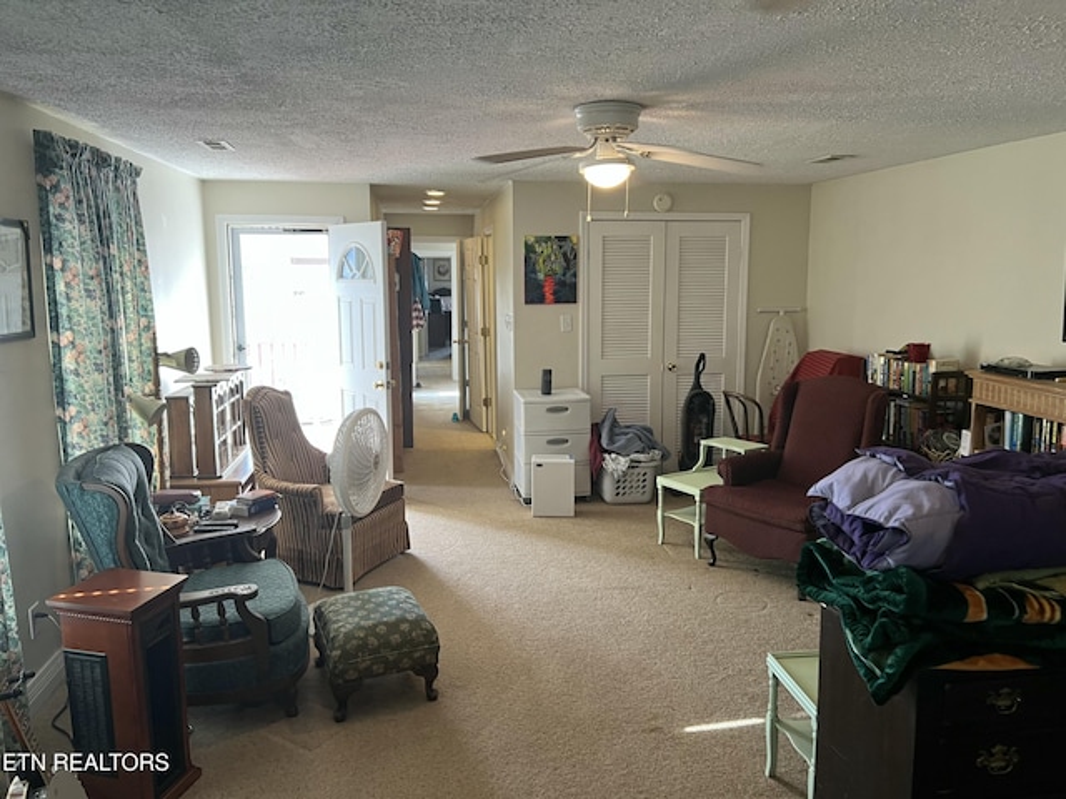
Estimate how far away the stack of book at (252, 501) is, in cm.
358.8
